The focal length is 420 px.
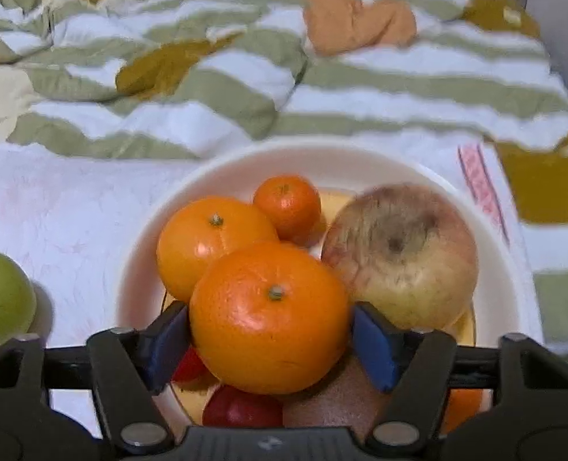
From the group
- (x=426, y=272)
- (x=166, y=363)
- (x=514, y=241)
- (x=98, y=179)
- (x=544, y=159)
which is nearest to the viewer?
(x=166, y=363)

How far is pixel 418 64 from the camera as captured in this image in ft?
2.182

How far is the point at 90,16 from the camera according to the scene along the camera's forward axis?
0.712 m

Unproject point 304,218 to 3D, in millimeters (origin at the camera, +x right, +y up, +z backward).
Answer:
(11, 6, -224)

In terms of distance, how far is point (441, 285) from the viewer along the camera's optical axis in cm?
16.3

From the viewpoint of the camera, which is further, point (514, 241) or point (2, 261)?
point (514, 241)

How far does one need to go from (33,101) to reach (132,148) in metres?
0.284

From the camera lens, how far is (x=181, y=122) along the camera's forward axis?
51.9 centimetres

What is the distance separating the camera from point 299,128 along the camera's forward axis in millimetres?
583

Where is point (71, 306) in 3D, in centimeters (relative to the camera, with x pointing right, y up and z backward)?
(-12.2, -4.5, -22.4)

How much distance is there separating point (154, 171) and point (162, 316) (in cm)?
19.6

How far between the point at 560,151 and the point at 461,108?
195 millimetres

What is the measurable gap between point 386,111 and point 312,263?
520 mm

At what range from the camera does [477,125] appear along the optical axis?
56.5cm

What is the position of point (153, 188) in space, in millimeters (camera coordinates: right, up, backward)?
(-87, 28, -280)

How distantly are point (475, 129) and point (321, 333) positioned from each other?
1.680 feet

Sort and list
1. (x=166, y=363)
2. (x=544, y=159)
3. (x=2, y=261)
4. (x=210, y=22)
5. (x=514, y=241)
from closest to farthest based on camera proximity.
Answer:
(x=166, y=363) → (x=2, y=261) → (x=514, y=241) → (x=544, y=159) → (x=210, y=22)

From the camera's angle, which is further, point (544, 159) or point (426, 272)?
point (544, 159)

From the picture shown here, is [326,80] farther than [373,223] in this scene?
Yes

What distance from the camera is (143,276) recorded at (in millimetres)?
209

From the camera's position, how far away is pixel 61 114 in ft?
1.974

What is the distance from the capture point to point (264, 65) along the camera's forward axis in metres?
0.605

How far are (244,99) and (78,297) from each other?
407mm
